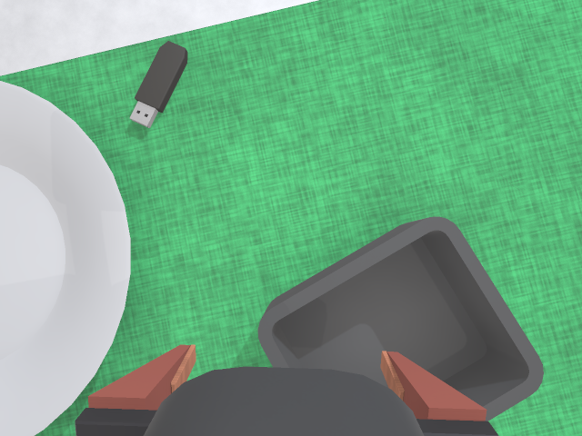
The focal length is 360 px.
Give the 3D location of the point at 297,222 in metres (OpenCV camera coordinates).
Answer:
(0.004, 0.003, 0.215)

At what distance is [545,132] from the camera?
216 millimetres

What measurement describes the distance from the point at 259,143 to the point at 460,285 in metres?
0.139

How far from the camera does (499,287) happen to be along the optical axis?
0.685 ft

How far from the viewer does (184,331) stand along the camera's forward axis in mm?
210

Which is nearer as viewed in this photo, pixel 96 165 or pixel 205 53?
pixel 96 165

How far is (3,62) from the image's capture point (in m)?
0.865

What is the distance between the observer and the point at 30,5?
87.6 centimetres

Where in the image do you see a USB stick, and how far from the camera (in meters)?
[159,83], 0.216 meters

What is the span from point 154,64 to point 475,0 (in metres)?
0.202

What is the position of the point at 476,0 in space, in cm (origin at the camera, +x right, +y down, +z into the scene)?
(11.5, -13.6, 22.4)

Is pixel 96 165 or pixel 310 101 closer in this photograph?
pixel 96 165

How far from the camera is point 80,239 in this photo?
0.208 metres

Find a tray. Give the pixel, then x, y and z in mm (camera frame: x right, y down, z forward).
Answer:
(408, 317), at (67, 57, 206)

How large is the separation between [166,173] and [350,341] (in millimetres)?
147

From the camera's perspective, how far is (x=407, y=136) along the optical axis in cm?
21.8

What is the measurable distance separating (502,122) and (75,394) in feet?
0.938

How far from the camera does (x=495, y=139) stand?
0.710ft
